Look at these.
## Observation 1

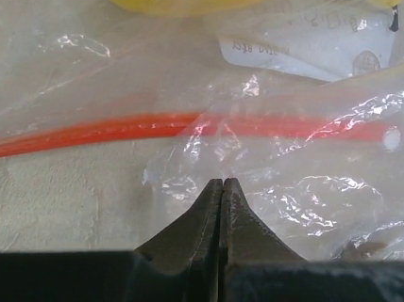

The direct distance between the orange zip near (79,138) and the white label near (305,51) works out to 12.9 cm.
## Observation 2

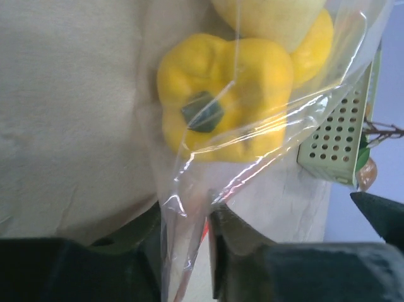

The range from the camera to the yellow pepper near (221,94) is 11.4 cm.
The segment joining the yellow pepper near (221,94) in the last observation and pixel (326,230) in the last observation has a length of 78.9 cm.
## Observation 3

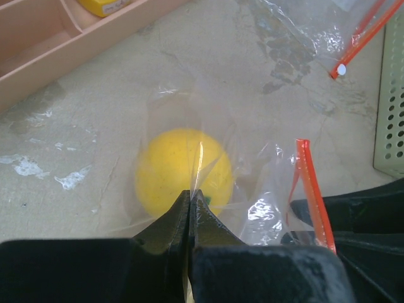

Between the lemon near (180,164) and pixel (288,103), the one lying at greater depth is pixel (288,103).
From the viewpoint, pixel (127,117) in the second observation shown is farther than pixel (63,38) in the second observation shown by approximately 3.0 cm.
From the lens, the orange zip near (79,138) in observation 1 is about 16.8 cm away.
